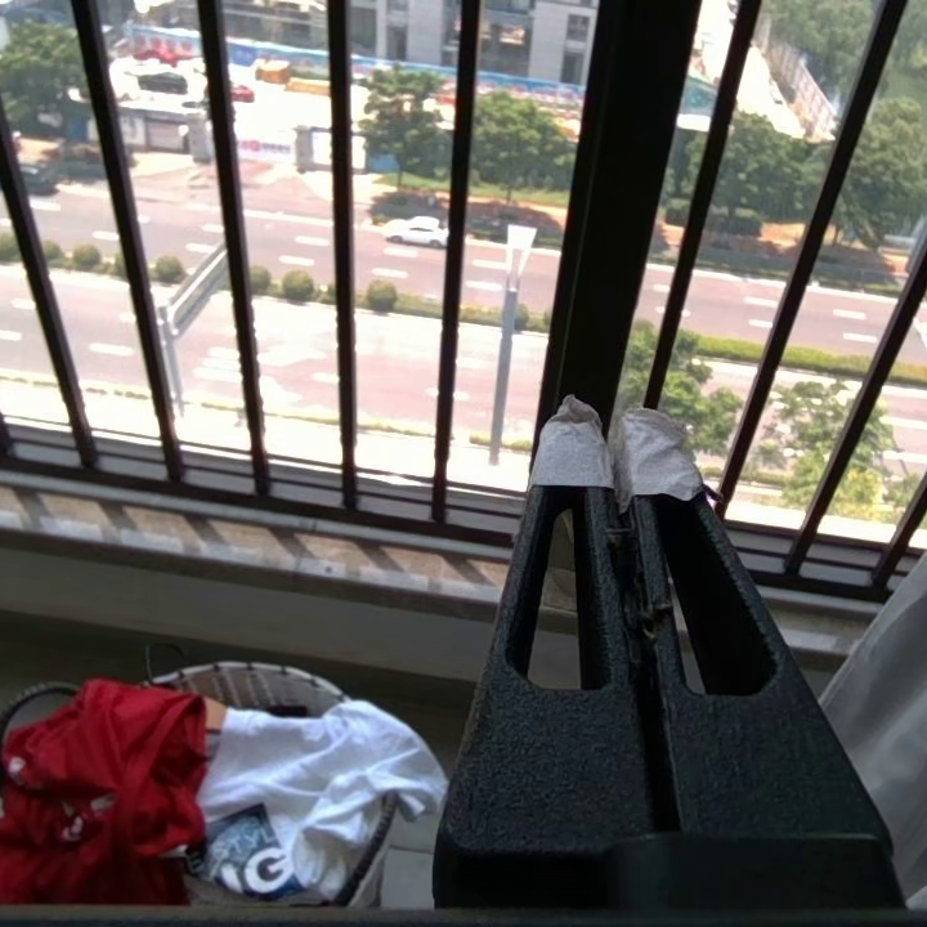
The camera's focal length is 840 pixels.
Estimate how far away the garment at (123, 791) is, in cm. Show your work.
True size ≈ 17.3 cm
Endpoints: (4, 791), (196, 791)
Size in the image = 196 − 4 = 192 px
Distance = focal length × true size / size in the image = 840 × 17.3 / 192 = 75.7 cm
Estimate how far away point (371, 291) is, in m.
0.99
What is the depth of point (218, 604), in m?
1.20
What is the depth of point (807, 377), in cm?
101.2
